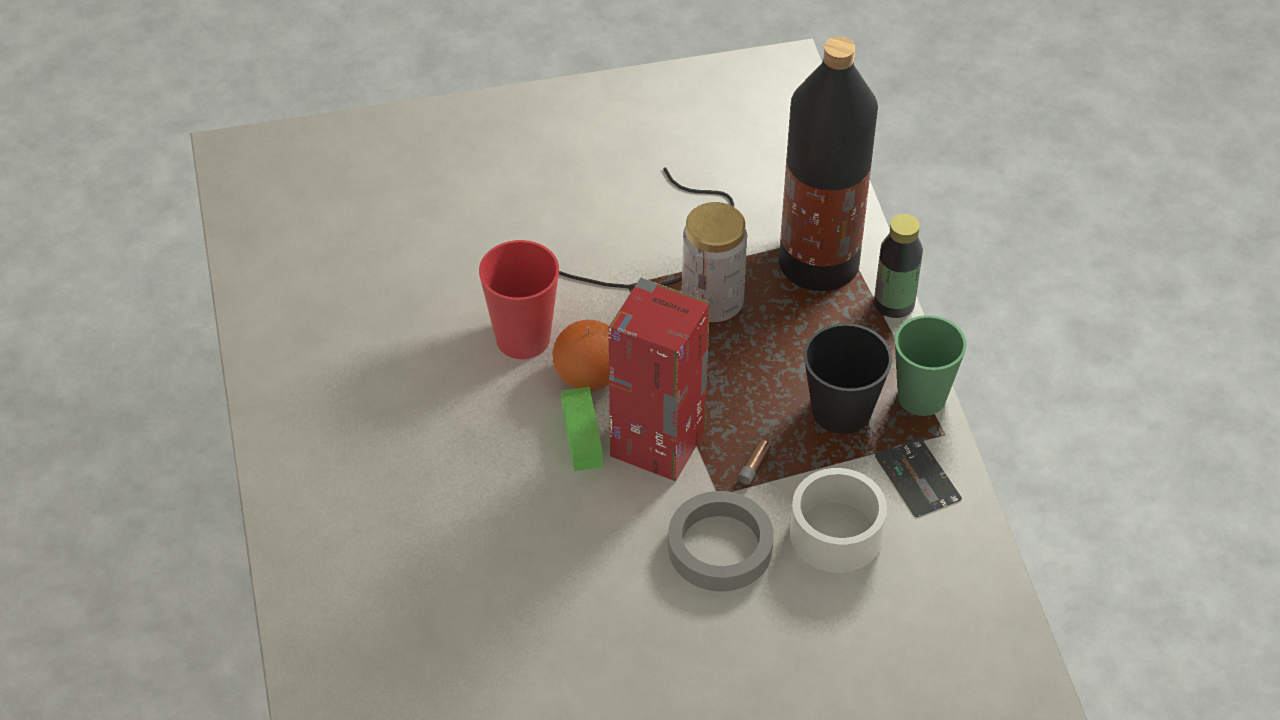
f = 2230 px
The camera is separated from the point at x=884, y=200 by 3.47 m.
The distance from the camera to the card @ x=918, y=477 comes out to 2.24 m.
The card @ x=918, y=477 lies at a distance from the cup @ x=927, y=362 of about 0.13 m.
